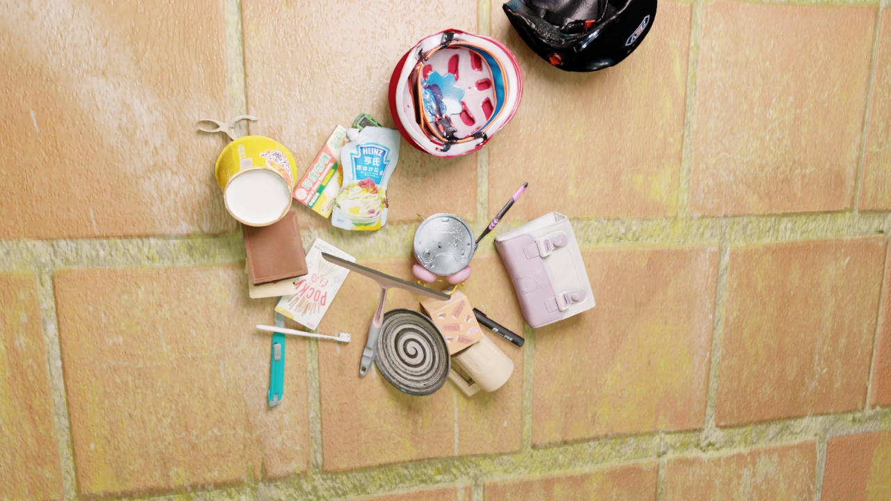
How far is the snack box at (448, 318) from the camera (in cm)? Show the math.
Endpoints: (426, 298), (455, 354)
Physical size: about 12.2 cm
Size in pixels = sqrt((455 - 426)^2 + (354 - 298)^2) = 63 px
Focal length: about 640 px
Depth = focal length * physical size / size in pixels = 640 * 12.2 / 63 = 123.9 cm
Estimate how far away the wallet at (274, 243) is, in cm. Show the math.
Endpoints: (289, 210), (303, 275)
Physical size: about 11.8 cm
Size in pixels = sqrt((303 - 289)^2 + (275 - 210)^2) = 66 px
Depth = focal length * physical size / size in pixels = 640 * 11.8 / 66 = 114.4 cm
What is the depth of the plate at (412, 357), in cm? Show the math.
Endpoints: (412, 310), (412, 395)
Physical size: about 16.3 cm
Size in pixels = 395 - 310 = 85 px
Depth = focal length * physical size / size in pixels = 640 * 16.3 / 85 = 122.7 cm
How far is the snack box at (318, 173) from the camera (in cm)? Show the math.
Endpoints: (346, 129), (300, 202)
Physical size: about 15.7 cm
Size in pixels = sqrt((346 - 300)^2 + (202 - 129)^2) = 86 px
Depth = focal length * physical size / size in pixels = 640 * 15.7 / 86 = 116.8 cm
